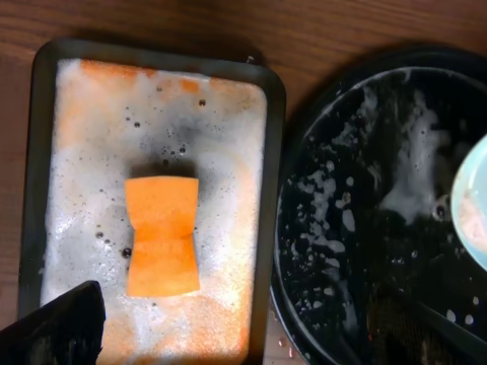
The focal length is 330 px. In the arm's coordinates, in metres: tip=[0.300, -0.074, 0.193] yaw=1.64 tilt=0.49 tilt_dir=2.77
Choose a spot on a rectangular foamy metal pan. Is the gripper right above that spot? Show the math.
Rectangular foamy metal pan: pixel (143, 113)
Where the gripper would land: (186, 222)
Gap right in the image ≈ -0.034 m
Gap up in the image ≈ 0.089 m
Image right, in the arm's axes = (cos(yaw), sin(yaw)) = (cos(1.64), sin(1.64)) = (-0.069, 0.998)
Image up, in the arm's axes = (-sin(yaw), cos(yaw)) = (-0.998, -0.069)
Move = gap right * image right + gap up * image up = -0.034 * (-0.069, 0.998) + 0.089 * (-0.998, -0.069) = (-0.086, -0.040) m
Target = tip + move = (0.300, -0.074) + (-0.086, -0.040) = (0.214, -0.114) m
Length of the move = sqrt((-0.086)^2 + (-0.040)^2) = 0.095 m
Lined up (within 0.02 m)? 0.095 >= 0.02, so no
